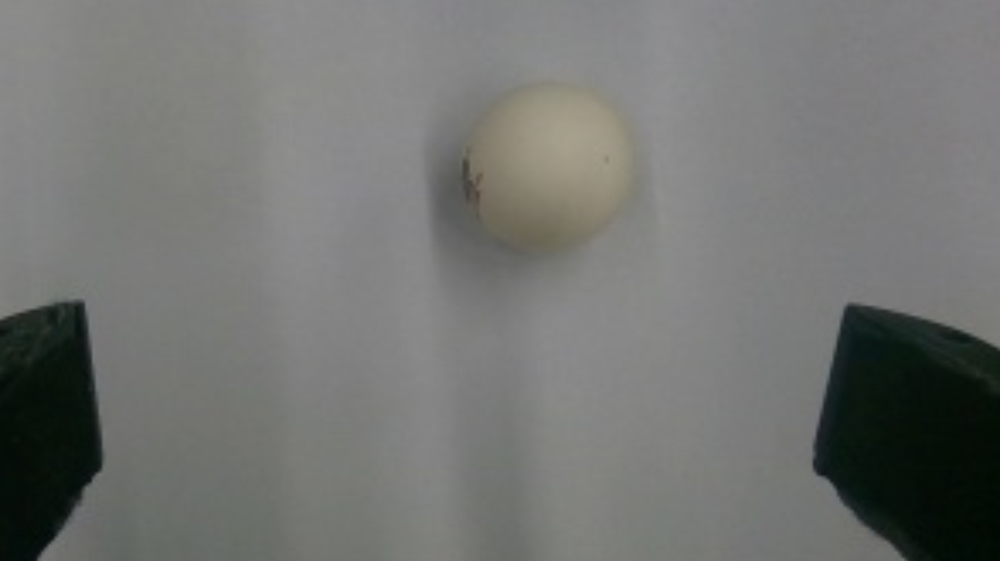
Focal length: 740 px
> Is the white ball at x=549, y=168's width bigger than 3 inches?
No.
